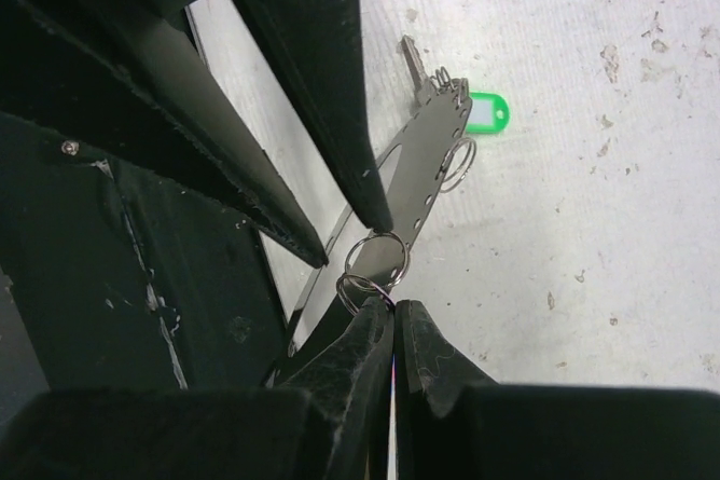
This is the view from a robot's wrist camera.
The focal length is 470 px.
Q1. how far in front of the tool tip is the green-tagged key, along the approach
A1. 15.0 cm

